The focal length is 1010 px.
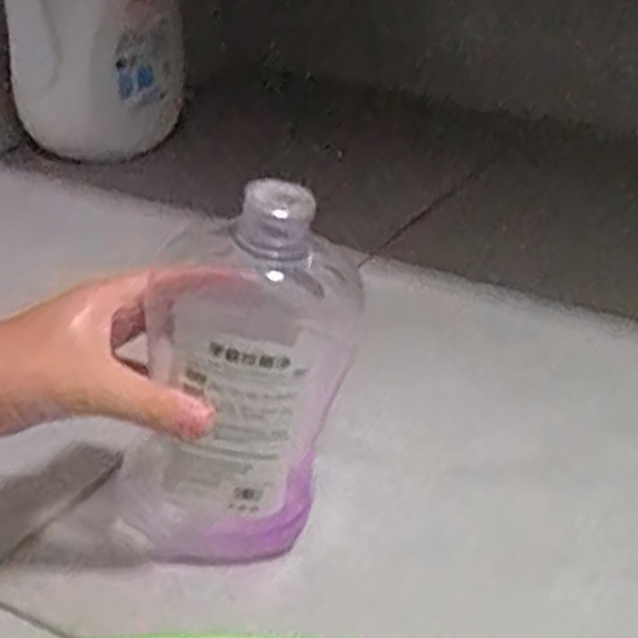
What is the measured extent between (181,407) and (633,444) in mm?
290

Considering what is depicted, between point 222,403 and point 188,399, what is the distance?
1.4cm

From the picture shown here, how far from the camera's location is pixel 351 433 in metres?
0.549

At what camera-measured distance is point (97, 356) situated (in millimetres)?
402

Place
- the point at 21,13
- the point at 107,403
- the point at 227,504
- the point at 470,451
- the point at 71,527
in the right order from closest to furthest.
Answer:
the point at 107,403
the point at 227,504
the point at 71,527
the point at 470,451
the point at 21,13

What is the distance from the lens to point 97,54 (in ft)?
2.879

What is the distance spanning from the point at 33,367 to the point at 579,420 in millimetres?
333

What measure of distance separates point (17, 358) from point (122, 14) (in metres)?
0.563

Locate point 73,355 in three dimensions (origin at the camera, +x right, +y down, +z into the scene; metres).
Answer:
(-0.096, 0.014, 0.401)

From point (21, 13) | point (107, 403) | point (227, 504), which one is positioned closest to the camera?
point (107, 403)

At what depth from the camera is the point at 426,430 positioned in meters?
0.566

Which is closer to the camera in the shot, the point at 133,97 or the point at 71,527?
the point at 71,527

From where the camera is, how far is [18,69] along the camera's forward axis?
86.5 centimetres

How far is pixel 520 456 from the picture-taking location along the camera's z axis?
0.561 m

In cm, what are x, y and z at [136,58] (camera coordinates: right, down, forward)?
(-16.1, -23.0, 89.0)

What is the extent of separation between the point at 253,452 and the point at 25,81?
1.839 ft

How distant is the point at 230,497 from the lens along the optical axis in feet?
1.434

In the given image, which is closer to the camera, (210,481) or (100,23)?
(210,481)

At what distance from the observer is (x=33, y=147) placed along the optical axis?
88.0 cm

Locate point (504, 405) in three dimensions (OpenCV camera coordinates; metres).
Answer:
(0.110, 0.051, 0.598)

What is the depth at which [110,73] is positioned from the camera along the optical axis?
0.880m

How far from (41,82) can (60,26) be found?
51 mm

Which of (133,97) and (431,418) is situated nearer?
(431,418)
